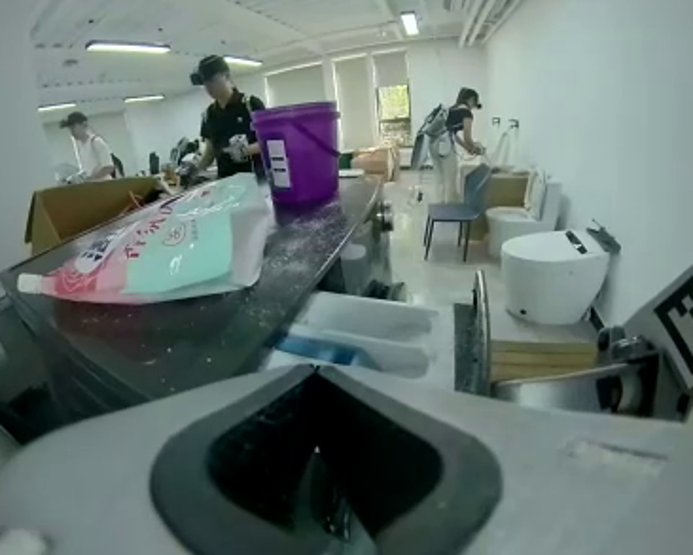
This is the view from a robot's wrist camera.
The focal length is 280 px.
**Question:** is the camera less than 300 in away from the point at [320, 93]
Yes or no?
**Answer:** Yes

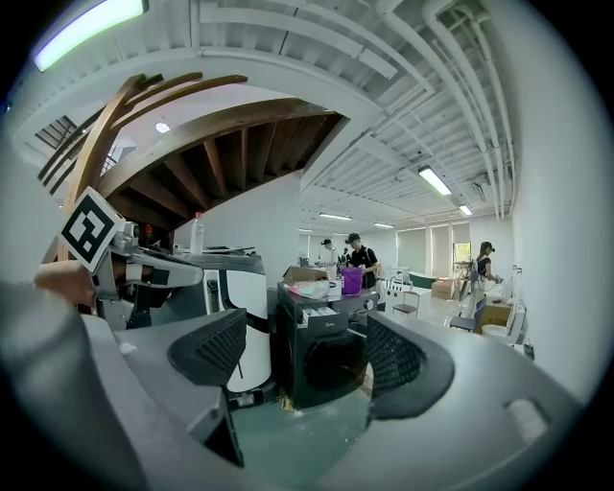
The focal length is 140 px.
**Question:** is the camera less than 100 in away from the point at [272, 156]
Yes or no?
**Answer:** Yes

